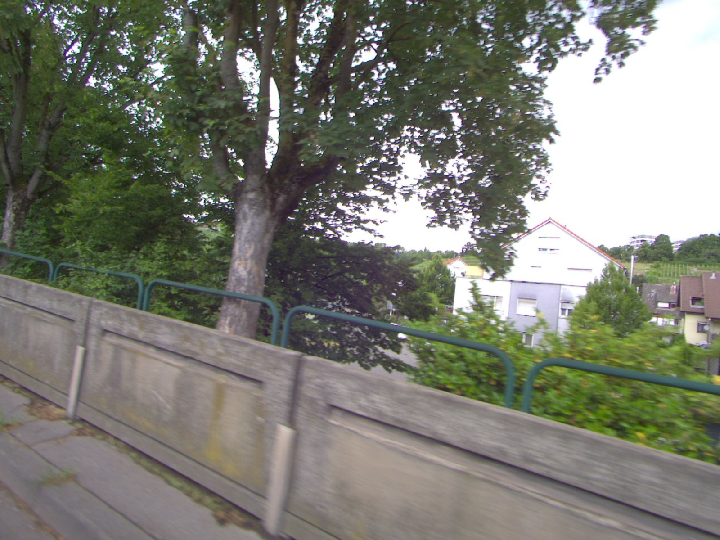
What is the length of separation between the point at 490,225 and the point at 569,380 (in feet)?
7.13

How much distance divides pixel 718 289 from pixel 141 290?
7141 cm

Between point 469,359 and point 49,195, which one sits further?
point 49,195

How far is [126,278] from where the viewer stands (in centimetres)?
775

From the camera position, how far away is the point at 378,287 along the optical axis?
32.7 ft

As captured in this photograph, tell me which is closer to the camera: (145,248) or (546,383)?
(546,383)

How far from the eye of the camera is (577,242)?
120 feet

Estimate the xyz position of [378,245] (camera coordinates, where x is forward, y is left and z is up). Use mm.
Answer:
(11964, -509, 622)

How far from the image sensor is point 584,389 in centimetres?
424

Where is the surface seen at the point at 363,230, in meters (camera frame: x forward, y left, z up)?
(10.28, -0.09, 0.87)

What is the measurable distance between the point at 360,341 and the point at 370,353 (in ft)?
1.63

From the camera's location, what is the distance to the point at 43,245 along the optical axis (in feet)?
40.6

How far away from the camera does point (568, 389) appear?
4.70m

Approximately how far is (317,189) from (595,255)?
3452 cm

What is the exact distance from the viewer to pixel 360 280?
977cm

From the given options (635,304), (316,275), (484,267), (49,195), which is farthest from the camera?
(635,304)

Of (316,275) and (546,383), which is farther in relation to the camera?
(316,275)

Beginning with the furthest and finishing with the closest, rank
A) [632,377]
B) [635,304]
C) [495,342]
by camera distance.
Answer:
[635,304], [495,342], [632,377]

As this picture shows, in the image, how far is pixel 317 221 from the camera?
33.8 feet

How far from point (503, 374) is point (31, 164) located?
1215 centimetres

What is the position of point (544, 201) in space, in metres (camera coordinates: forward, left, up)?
(9.30, -3.89, 1.38)

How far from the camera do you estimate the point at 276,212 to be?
6.80 m

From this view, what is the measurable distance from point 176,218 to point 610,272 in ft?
99.5
